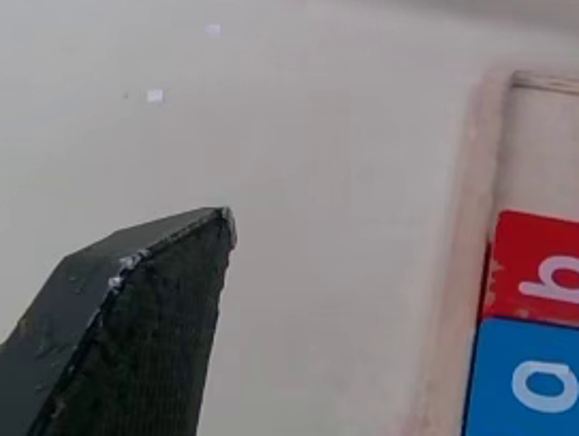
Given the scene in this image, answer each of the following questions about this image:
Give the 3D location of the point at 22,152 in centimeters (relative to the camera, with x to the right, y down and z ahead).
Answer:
(-6.9, -1.8, 23.9)

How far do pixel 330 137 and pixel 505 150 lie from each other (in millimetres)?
49

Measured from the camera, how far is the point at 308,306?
20.1cm

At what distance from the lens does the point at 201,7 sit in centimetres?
28.2

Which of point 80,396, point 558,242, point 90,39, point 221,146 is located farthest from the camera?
point 90,39

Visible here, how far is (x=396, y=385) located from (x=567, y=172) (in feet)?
0.263

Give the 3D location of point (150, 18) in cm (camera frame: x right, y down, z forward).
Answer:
(-4.3, -6.4, 27.8)

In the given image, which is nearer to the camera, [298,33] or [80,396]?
[80,396]

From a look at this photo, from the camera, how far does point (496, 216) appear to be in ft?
0.700

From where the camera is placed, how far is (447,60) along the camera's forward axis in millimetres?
261

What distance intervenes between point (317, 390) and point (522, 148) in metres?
0.092

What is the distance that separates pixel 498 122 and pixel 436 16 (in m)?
0.060

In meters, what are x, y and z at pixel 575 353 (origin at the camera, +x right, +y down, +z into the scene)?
(0.062, 0.030, 0.179)

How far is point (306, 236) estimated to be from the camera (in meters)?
0.215

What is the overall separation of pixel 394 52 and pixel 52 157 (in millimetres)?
104

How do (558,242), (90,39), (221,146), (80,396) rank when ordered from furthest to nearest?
(90,39)
(221,146)
(558,242)
(80,396)

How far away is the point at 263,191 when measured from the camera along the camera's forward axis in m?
0.226

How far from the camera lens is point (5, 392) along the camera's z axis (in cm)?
6.8

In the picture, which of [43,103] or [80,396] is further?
[43,103]

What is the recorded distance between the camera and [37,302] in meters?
0.077

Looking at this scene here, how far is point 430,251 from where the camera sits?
21.1 cm

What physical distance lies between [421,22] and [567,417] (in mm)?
149
